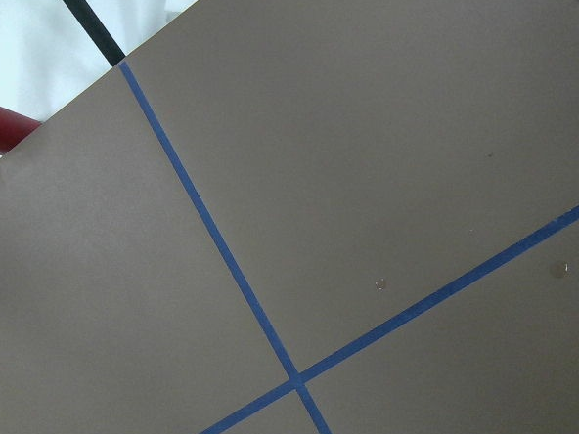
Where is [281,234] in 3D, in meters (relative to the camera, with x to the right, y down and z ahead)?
(-0.008, 0.017, 0.445)

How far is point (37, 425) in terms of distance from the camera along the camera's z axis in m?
0.497

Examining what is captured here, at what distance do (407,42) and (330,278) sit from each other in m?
0.236

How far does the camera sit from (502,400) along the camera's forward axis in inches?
14.78

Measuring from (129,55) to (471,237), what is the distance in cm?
41.5

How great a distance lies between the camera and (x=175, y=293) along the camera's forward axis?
0.469 meters

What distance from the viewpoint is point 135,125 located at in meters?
0.506

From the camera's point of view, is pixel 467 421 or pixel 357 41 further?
pixel 357 41

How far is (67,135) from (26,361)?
0.259 m

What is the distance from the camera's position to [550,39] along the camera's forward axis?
39.7 cm

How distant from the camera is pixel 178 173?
1.589 feet

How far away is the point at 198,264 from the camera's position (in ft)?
1.529

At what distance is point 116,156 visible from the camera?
1.668ft

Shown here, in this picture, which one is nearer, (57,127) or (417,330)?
(417,330)

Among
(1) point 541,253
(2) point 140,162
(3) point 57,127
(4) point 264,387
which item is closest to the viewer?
(1) point 541,253

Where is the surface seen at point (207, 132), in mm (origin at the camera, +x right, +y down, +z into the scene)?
(-86, -89, 480)

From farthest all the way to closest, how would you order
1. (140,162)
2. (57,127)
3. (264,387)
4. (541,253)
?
(57,127)
(140,162)
(264,387)
(541,253)

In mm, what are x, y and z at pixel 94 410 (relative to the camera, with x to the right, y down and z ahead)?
(-205, 203, 480)

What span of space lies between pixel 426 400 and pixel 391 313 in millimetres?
79

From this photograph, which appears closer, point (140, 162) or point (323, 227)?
point (323, 227)

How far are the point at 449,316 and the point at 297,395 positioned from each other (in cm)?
15.6

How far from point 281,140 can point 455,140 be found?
165 mm

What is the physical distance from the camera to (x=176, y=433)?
0.452 m
